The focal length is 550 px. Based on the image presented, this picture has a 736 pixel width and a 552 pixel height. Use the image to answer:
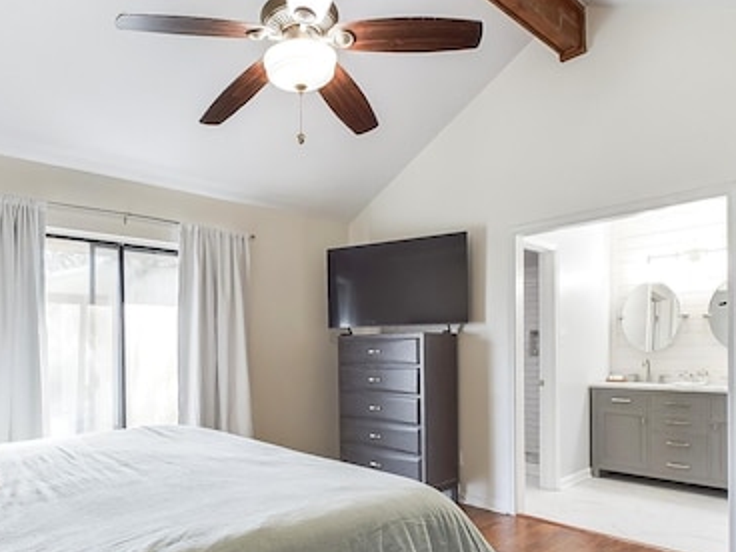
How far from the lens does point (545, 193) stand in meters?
3.78

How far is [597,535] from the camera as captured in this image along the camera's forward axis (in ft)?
11.0

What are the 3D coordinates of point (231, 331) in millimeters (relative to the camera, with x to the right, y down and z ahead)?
(-1008, 415, 3855)

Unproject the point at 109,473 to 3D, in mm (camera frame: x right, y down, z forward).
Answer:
(-866, 658, 1664)

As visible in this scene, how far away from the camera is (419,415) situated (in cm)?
375

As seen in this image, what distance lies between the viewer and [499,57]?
3.91m

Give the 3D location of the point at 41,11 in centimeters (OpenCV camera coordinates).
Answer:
(-145, -114, 243)

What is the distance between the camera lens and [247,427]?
378cm

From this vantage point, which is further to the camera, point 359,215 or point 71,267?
point 359,215

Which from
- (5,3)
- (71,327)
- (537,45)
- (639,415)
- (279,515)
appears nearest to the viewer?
(279,515)

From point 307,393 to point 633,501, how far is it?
259 cm

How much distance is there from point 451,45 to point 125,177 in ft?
7.37

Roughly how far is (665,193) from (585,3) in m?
1.22

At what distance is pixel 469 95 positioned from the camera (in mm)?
4110

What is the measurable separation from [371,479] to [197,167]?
2731 mm

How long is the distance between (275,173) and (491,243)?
160cm

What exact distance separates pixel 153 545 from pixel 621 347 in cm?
513

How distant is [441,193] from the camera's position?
4.32 meters

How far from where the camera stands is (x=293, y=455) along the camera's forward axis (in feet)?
6.35

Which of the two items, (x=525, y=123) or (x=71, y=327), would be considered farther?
(x=525, y=123)

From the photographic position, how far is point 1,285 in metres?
2.80

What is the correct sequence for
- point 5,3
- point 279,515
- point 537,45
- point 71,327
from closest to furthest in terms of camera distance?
1. point 279,515
2. point 5,3
3. point 71,327
4. point 537,45

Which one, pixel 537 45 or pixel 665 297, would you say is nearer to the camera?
pixel 537 45
